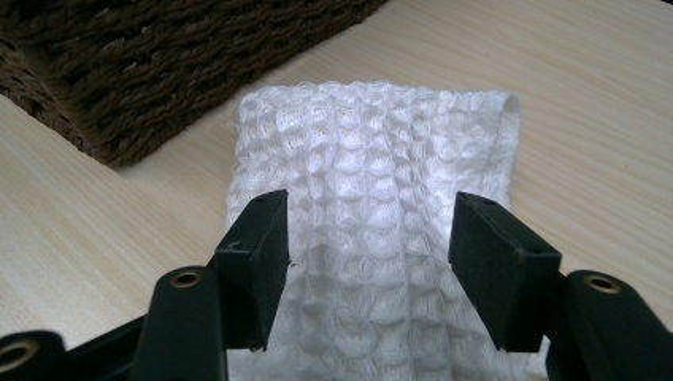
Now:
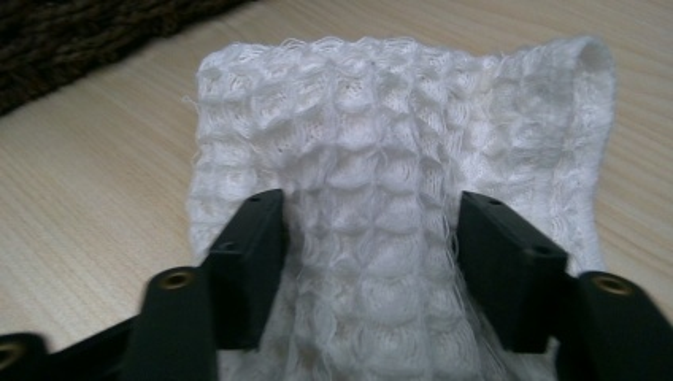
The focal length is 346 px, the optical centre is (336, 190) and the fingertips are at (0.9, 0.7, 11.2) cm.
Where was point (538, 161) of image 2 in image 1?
[475, 167]
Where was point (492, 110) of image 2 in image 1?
[447, 128]
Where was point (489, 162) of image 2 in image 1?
[443, 165]
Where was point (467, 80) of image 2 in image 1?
[428, 106]
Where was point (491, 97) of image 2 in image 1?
[446, 119]
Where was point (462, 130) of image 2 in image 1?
[426, 140]
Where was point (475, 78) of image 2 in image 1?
[433, 104]
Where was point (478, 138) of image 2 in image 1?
[437, 146]
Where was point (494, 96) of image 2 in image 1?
[449, 118]
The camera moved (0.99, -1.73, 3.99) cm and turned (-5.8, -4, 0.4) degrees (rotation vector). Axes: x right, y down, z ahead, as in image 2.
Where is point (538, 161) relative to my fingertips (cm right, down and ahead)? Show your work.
Match in image 1: (475, 167)
Lens distortion: small
With the camera's turn undone = (475, 167) rotated by (5.8, 4, -0.4) degrees = (506, 129)
Parallax in x = 506 - 538 = -32 px
Pixels from centre = 506 - 336 = 170 px
Depth = (focal length * move right - pixels from centre * move ahead) / parallax = (346 * 0.99 - 170 * 3.99) / (-32) = (342.54 - 678.3) / (-32) = -335.76 / (-32) = 10.5 cm
Right of the camera = (x - centre x) * depth / focal length = (538 - 336) * 10.5 / 346 = 6.1 cm
Down from the camera = (y - centre y) * depth / focal length = (161 - 190) * 10.5 / 346 = -0.9 cm
Offset = (right, down, depth) - fingertips = (6.1, -0.9, 10.5) - (0.9, 0.7, 11.2) = (5.2, -1.6, -0.7) cm
Would the fingertips close on that exact spot? no
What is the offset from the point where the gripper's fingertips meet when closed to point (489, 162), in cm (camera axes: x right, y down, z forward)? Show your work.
Match in image 1: (443, 165)
Lens distortion: small
With the camera's turn undone = (443, 165) rotated by (5.8, 4, -0.4) degrees = (471, 127)
Parallax in y = 127 - 162 = -35 px
Pixels from centre = 127 - 190 = -63 px
Depth = (focal length * move down - pixels from centre * move ahead) / parallax = (346 * (-1.73) - (-63) * 3.99) / (-35) = (-598.58 - (-251.37)) / (-35) = -347.21 / (-35) = 9.9 cm
Right of the camera = (x - centre x) * depth / focal length = (489 - 336) * 9.9 / 346 = 4.4 cm
Down from the camera = (y - centre y) * depth / focal length = (162 - 190) * 9.9 / 346 = -0.8 cm
Offset = (right, down, depth) - fingertips = (4.4, -0.8, 9.9) - (0.9, 0.7, 11.2) = (3.5, -1.5, -1.3) cm
Would the fingertips close on that exact spot? no
